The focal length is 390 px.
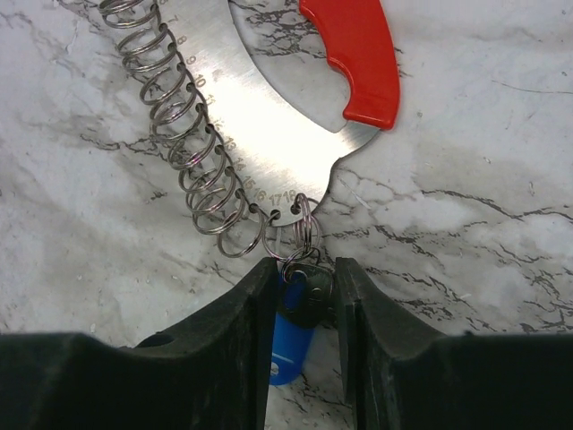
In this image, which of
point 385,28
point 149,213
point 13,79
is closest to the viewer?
point 385,28

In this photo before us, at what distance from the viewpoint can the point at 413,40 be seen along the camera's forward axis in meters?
0.146

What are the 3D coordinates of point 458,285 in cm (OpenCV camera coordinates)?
(6.4, 2.6, 13.9)

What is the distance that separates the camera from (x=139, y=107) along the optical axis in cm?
17.8

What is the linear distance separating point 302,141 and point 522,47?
9.0cm

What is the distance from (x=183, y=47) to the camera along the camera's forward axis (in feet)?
0.565

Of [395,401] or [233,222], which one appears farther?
[233,222]

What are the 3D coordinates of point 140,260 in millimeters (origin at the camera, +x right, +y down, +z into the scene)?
(-63, 20, 176)

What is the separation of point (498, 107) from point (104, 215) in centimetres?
17.0

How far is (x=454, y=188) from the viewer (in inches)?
5.52

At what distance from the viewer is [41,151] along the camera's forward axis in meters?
0.192

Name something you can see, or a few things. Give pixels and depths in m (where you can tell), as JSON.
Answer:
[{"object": "keys", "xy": [288, 340], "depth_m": 0.147}, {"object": "worktop", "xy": [525, 224], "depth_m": 0.133}, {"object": "keyring", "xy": [303, 235]}]

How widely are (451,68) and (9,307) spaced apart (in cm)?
22.3

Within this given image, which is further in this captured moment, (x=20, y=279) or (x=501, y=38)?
(x=20, y=279)

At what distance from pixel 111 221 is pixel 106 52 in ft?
0.252

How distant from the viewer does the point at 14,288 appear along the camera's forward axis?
7.64 inches

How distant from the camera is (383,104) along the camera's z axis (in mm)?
145

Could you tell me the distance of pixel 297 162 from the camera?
0.156 metres
